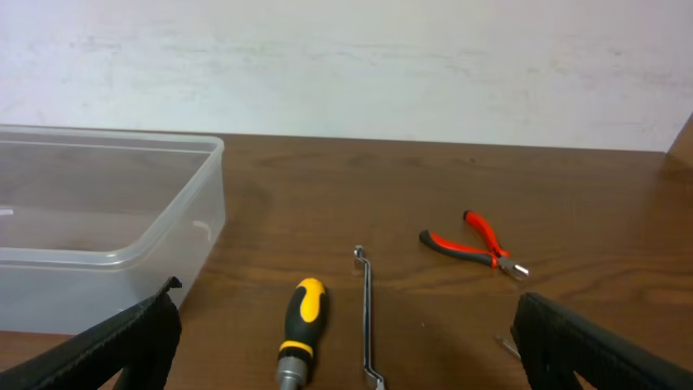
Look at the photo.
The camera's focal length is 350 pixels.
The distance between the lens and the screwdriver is 10 inches.
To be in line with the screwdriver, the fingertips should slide 1 inch to the left.
